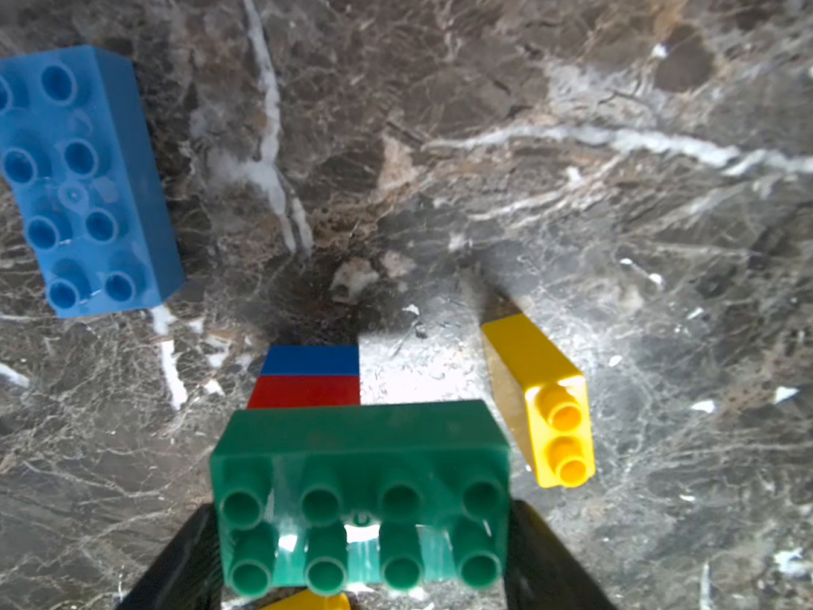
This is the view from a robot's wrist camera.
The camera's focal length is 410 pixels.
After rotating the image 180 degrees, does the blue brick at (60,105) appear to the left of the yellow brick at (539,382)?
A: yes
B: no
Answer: B
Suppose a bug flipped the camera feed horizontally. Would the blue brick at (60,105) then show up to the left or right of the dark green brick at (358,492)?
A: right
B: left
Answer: A
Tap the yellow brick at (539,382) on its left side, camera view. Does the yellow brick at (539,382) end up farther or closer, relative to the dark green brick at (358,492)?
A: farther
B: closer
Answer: A
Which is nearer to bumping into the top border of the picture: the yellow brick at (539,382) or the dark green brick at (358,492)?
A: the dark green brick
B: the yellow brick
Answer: B
